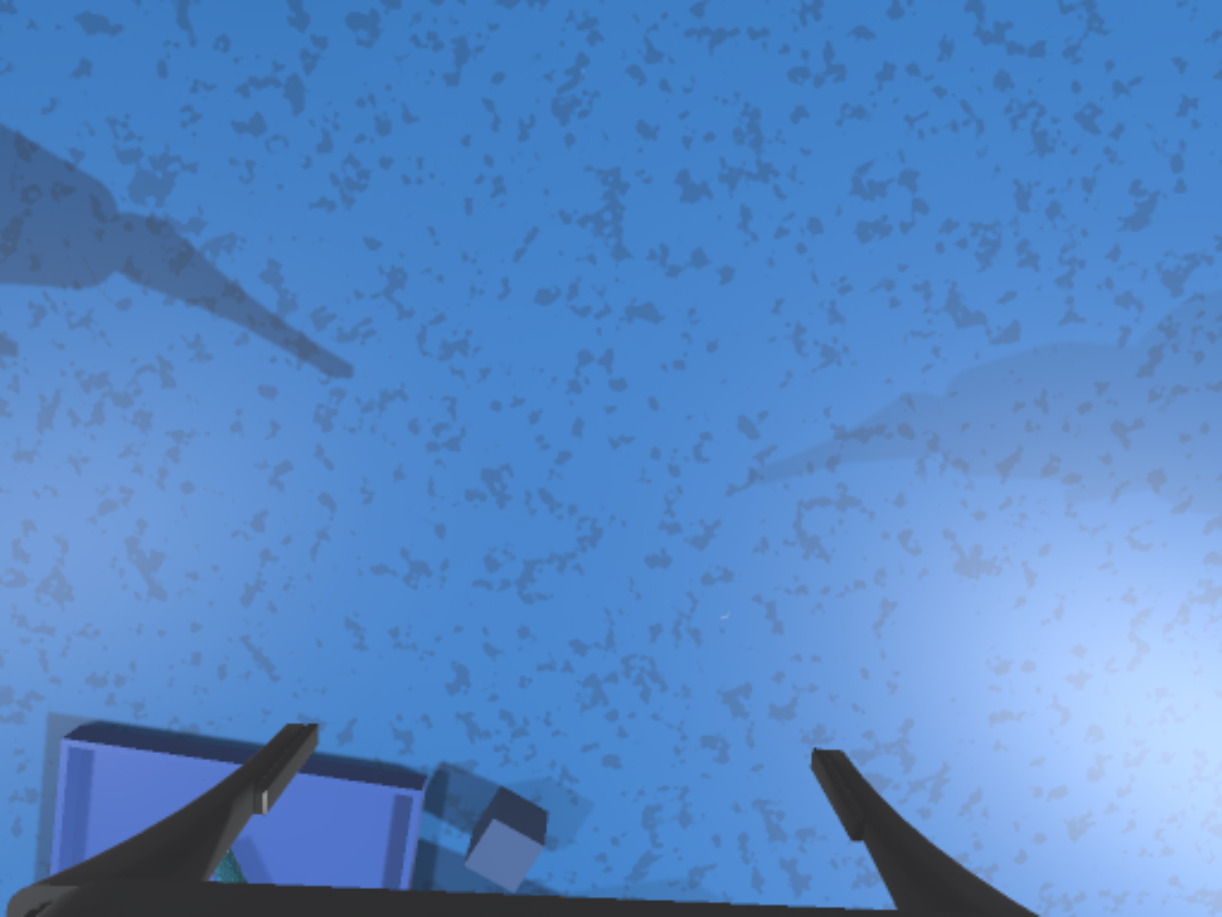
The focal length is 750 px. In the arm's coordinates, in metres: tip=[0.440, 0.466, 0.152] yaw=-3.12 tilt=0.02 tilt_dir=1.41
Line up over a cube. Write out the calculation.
Cube: pixel (507, 839)
Where the gripper would land: (580, 571)
Error right in the image ≈ -0.020 m
Error up in the image ≈ -0.095 m
Image right, in the arm's axes = (cos(yaw), sin(yaw)) = (cos(-3.12), sin(-3.12)) = (-1.000, -0.022)
Image up, in the arm's axes = (-sin(yaw), cos(yaw)) = (0.022, -1.000)
Move = error right × image right + error up × image up = -0.020 × (-1.000, -0.022) + (-0.095) × (0.022, -1.000) = (0.018, 0.095) m
New position = tip + move = (0.440, 0.466) + (0.018, 0.095) = (0.458, 0.561) m
Length of the move = √(0.018² + 0.095²) = 0.097 m
Lined up to begin with (within 0.02 m)? 0.097 ≥ 0.02, so no
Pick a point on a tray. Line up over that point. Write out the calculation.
Tray: pixel (289, 844)
Where the gripper would land: (580, 571)
Error right in the image ≈ -0.105 m
Error up in the image ≈ -0.114 m
Image right, in the arm's axes = (cos(yaw), sin(yaw)) = (cos(-3.12), sin(-3.12)) = (-1.000, -0.022)
Image up, in the arm's axes = (-sin(yaw), cos(yaw)) = (0.022, -1.000)
Move = error right × image right + error up × image up = -0.105 × (-1.000, -0.022) + (-0.114) × (0.022, -1.000) = (0.102, 0.116) m
New position = tip + move = (0.440, 0.466) + (0.102, 0.116) = (0.542, 0.582) m
Length of the move = √(0.102² + 0.116²) = 0.154 m
Lined up to begin with (within 0.02 m)? 0.154 ≥ 0.02, so no
